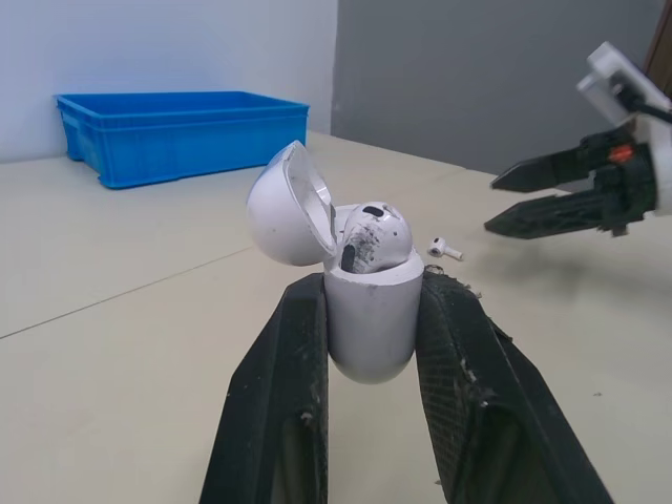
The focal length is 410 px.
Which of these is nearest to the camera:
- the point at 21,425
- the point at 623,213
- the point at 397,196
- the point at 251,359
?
the point at 251,359

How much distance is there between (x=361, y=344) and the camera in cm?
8.2

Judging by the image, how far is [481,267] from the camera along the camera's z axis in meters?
0.349

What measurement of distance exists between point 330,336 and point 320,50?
3.039ft

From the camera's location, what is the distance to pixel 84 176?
1.675 feet

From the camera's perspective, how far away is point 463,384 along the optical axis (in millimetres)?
62

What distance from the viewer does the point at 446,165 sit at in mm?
717

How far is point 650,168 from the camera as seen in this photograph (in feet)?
0.823

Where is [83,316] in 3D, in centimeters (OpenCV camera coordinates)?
(-16.2, 3.9, 26.0)

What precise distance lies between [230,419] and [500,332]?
46 millimetres

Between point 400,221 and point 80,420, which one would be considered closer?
point 400,221

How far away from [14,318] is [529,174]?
1.268 feet

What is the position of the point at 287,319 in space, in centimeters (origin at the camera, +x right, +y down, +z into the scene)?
(-0.9, 1.1, 7.3)

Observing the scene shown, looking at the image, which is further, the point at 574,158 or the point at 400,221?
the point at 574,158

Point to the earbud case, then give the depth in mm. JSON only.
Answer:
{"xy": [370, 326], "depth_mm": 80}

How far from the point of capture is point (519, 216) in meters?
0.296

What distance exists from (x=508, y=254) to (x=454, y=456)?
13.26 inches

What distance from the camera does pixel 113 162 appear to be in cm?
46.5
